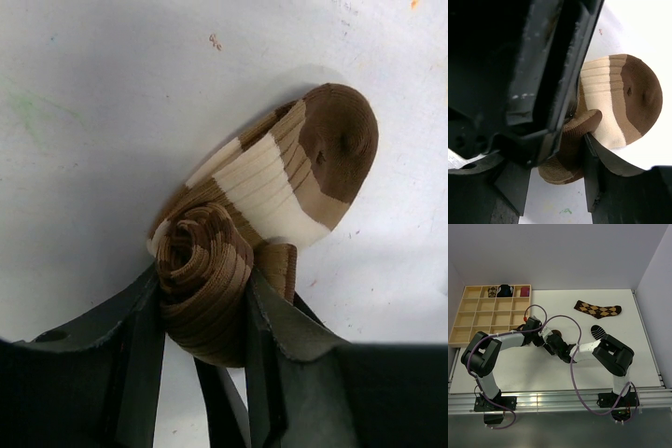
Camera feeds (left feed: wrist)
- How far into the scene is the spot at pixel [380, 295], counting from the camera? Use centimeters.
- The z-distance from the camera to the spot at pixel [380, 295] is 27.9 centimeters.
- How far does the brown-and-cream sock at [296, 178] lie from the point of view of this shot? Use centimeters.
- Measured from the camera, the brown-and-cream sock at [296, 178] is 14.7 centimeters away.
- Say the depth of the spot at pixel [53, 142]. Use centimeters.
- From the viewpoint of this photo, the spot at pixel [53, 142] is 10.9 centimeters away.
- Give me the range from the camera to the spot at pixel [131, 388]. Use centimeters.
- From the viewpoint of this photo, the spot at pixel [131, 388] is 8.6 centimeters away.
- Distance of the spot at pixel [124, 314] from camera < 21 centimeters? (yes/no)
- yes
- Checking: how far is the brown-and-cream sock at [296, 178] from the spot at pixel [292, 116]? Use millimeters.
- The segment joining the brown-and-cream sock at [296, 178] and the spot at pixel [292, 116] has a length of 25 millimeters.
